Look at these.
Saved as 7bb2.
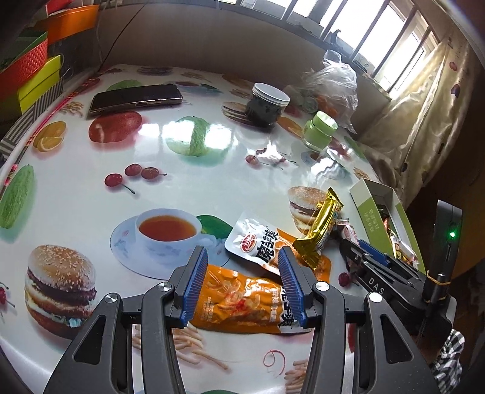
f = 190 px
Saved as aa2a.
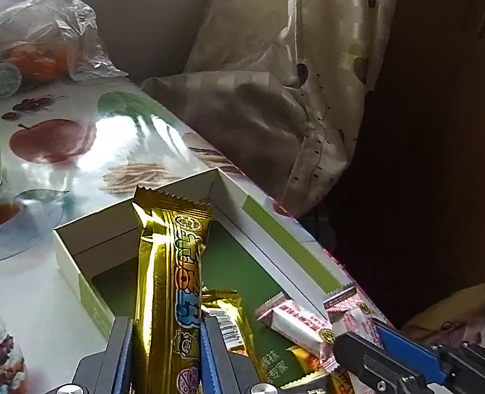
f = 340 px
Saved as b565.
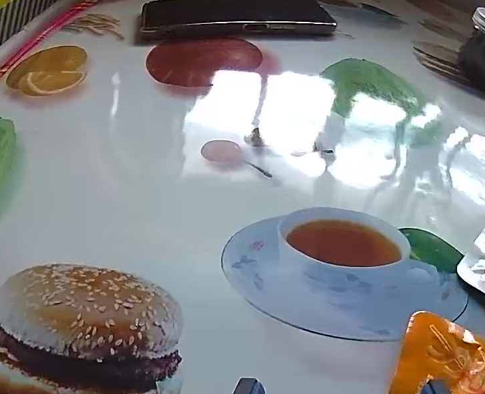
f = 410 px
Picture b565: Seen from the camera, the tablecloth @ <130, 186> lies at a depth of 8 inches.
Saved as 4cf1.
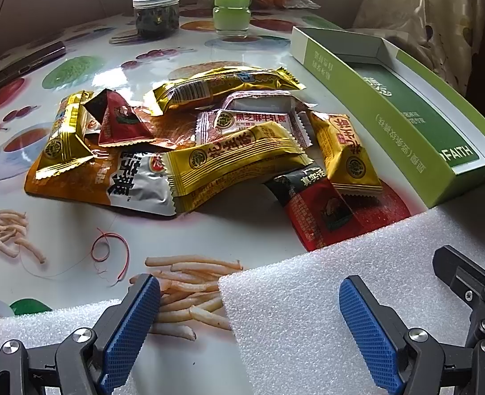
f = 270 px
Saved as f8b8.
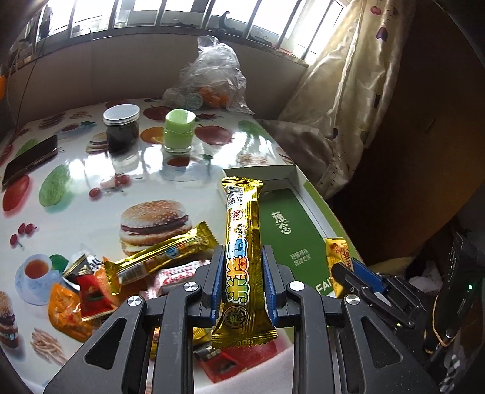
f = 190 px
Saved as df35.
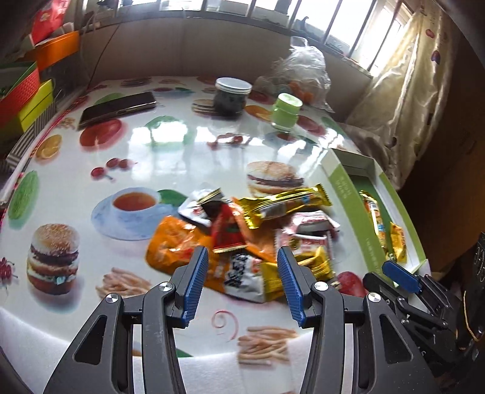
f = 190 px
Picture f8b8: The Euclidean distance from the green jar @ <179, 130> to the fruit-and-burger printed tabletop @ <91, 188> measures 7 inches.
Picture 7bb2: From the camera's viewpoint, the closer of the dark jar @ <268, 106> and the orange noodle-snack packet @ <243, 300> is the orange noodle-snack packet.
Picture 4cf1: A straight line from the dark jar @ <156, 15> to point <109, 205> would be 13 inches long.
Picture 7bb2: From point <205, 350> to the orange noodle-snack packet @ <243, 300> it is 2 inches.
